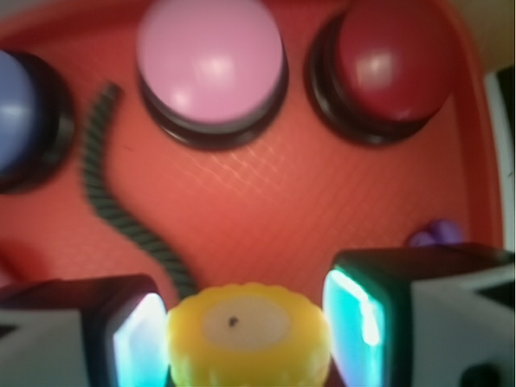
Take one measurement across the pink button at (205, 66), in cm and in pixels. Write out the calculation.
True size: about 7.1 cm
Opposite edges: (138, 66), (284, 66)
Apparent size = 284 - 138 = 146 px
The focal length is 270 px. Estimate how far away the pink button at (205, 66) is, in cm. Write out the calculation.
Distance from the camera = focal length * true size / apparent size = 270 * 7.1 / 146 = 13.1 cm
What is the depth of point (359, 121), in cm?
13.8
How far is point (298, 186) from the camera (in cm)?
16.1
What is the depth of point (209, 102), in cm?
12.4
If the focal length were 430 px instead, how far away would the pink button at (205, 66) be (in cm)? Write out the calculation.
Distance from the camera = focal length * true size / apparent size = 430 * 7.1 / 146 = 20.9 cm
